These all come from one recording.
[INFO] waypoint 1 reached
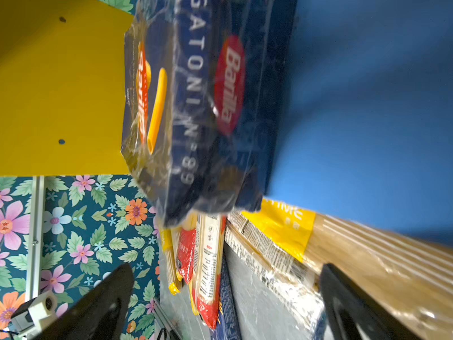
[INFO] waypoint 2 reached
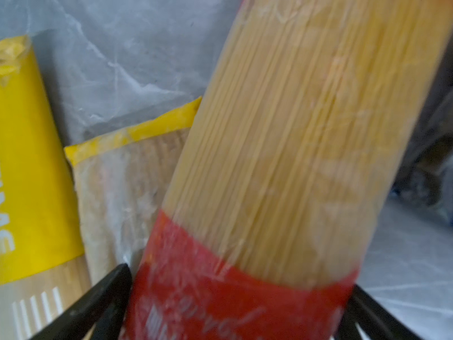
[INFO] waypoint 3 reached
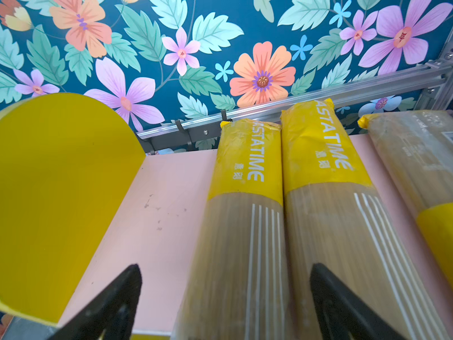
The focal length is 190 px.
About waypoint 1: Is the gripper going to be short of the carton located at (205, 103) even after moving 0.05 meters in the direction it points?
no
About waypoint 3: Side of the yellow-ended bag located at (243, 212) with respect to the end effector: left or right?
Right, no doubt.
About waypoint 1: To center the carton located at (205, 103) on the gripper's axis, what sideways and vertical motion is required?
Roughly 0.007 meters to the left and 0.072 meters up.
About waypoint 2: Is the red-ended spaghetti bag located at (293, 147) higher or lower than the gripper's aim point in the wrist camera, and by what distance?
Just 0.062 meters up.
